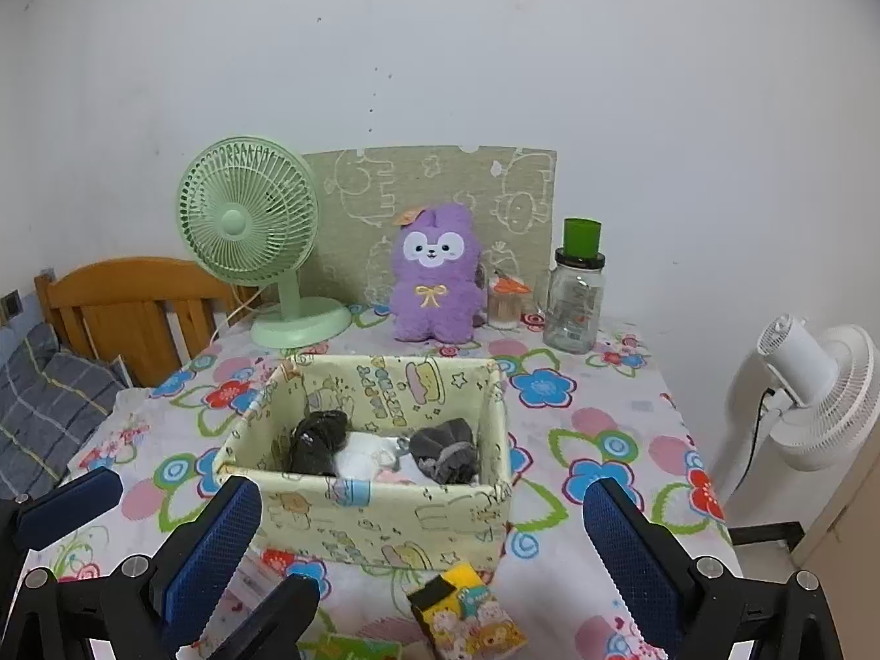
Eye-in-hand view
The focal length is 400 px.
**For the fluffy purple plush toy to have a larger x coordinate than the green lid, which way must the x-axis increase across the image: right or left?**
left

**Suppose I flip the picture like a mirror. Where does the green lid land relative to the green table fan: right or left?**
left

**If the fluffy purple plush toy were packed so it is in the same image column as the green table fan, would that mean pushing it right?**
no

